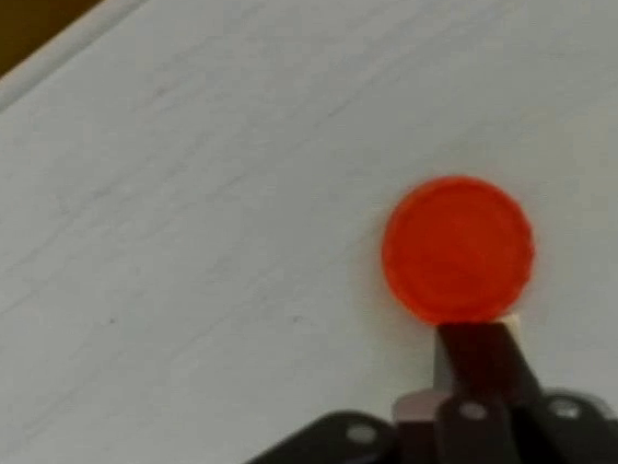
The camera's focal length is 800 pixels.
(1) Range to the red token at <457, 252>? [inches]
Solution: 6.7
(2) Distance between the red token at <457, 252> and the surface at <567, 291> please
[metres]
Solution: 0.026
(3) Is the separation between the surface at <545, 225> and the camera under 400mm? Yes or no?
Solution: Yes.
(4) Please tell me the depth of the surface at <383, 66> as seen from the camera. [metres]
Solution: 0.166
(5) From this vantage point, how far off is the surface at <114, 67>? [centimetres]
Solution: 16.4
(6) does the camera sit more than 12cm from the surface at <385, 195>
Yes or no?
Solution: Yes.
